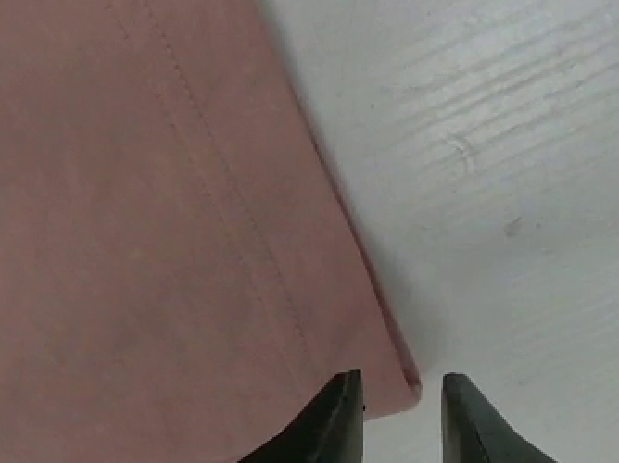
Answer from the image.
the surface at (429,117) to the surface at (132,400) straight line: 101 mm
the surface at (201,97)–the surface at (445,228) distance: 62 mm
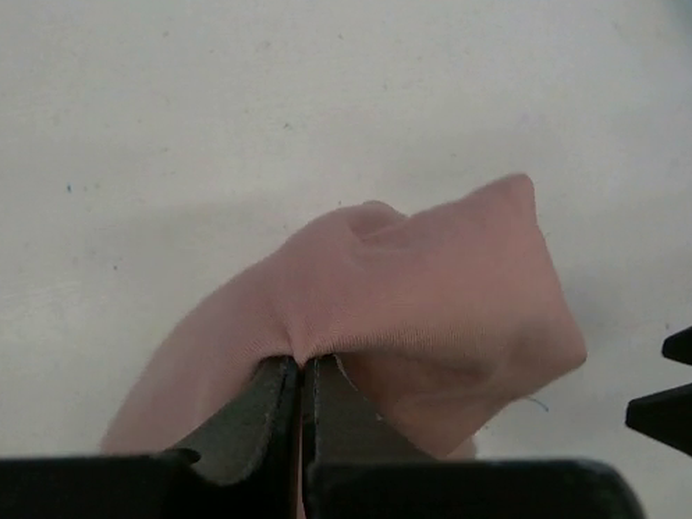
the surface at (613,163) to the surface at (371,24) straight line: 234 mm
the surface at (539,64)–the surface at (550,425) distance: 295 mm
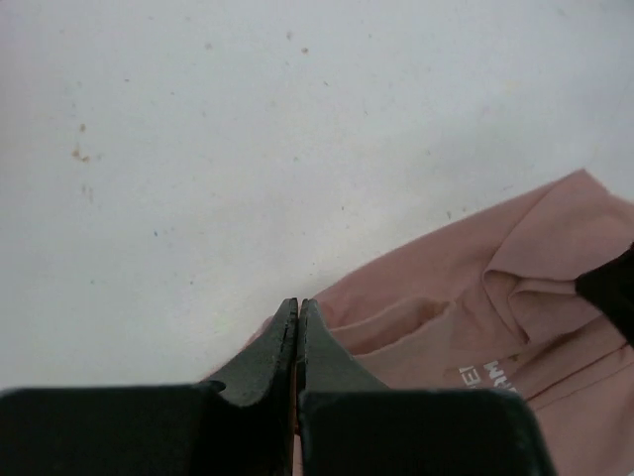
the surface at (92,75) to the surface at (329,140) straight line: 280 mm
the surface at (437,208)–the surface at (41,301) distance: 398 mm
